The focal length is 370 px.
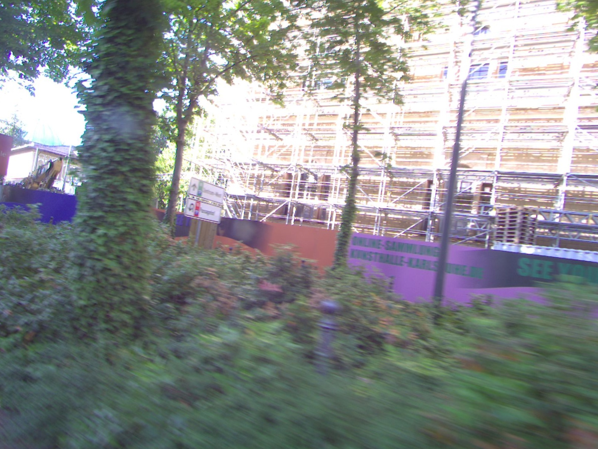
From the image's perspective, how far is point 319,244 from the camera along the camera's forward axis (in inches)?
395

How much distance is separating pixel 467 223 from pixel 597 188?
20.2 ft

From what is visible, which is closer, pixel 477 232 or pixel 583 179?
pixel 583 179

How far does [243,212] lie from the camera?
2128cm

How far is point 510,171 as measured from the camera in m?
16.4

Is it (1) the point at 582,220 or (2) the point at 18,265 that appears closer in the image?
(2) the point at 18,265

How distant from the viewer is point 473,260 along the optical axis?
826cm

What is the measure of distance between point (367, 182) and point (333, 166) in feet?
10.8

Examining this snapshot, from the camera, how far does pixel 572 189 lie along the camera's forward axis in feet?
57.7

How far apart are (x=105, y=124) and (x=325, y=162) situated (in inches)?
794

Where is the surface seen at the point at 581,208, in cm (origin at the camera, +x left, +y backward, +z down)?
(-1291, -1736, -71)

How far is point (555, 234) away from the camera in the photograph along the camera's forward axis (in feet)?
57.9

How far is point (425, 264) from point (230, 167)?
18.3 metres

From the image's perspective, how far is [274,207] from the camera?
24.4 meters

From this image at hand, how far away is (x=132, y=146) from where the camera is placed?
3433mm

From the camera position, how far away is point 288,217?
2079 centimetres

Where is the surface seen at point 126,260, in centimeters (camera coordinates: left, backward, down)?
(156, -327, 31)

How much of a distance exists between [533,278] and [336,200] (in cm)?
1529

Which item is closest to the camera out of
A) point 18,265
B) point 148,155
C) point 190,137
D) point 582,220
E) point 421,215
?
point 148,155

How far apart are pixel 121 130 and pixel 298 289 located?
241 centimetres

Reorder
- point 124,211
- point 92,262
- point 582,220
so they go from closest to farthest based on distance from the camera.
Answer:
point 92,262
point 124,211
point 582,220

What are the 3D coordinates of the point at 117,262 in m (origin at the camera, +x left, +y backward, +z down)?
(1.63, -3.24, 0.32)

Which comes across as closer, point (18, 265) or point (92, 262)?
point (92, 262)
